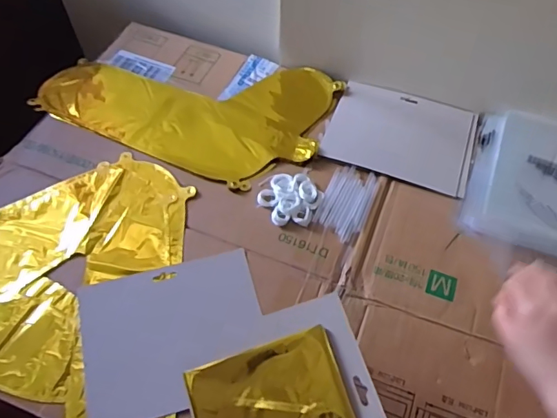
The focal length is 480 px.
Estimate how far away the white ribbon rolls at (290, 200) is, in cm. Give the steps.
Edge pixels: (256, 197), (324, 197)
Physical span ≈ 8.6 cm
Span in pixels = 324 - 256 = 68 px
Depth = focal length * physical span / span in pixels = 480 * 8.6 / 68 = 60.7 cm
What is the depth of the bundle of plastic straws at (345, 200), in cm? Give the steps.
Edge pixels: (373, 172), (341, 242)
Physical span ≈ 9.9 cm
Span in pixels = sqrt((373 - 341)^2 + (242 - 172)^2) = 77 px
Depth = focal length * physical span / span in pixels = 480 * 9.9 / 77 = 61.7 cm
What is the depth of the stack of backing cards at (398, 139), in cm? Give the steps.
Edge pixels: (329, 119), (470, 162)
Physical span ≈ 20.9 cm
Span in pixels = sqrt((470 - 329)^2 + (162 - 119)^2) = 147 px
Depth = focal length * physical span / span in pixels = 480 * 20.9 / 147 = 68.2 cm
